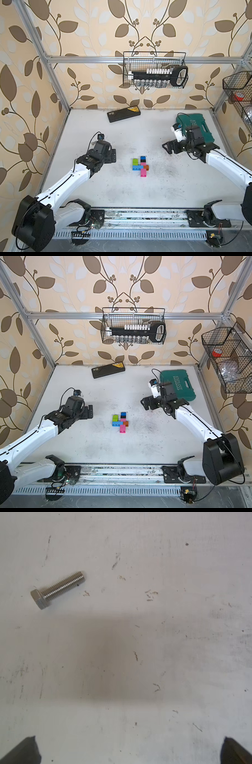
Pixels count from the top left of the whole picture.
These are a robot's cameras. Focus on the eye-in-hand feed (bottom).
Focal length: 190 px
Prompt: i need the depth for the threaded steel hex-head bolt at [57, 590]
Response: 23.0 cm

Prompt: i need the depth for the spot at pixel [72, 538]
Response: 26.7 cm

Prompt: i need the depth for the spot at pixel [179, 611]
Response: 23.5 cm

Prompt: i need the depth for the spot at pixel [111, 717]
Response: 20.2 cm

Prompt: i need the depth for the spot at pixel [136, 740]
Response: 19.5 cm

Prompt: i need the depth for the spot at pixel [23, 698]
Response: 20.9 cm

